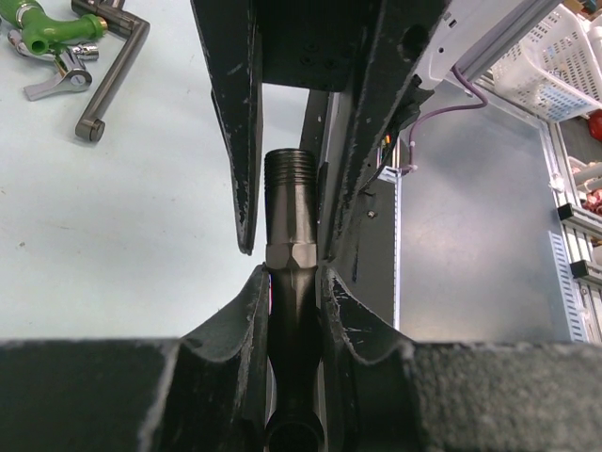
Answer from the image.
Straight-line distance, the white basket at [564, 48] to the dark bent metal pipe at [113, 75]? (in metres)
Around 1.061 metres
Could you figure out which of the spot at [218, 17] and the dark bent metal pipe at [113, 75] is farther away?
The dark bent metal pipe at [113, 75]
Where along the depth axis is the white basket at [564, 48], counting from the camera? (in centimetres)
Around 93.0 centimetres
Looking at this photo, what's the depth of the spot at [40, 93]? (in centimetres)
Around 39.4 centimetres
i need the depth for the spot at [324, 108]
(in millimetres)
Around 578 millimetres
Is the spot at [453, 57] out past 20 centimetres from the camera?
Yes
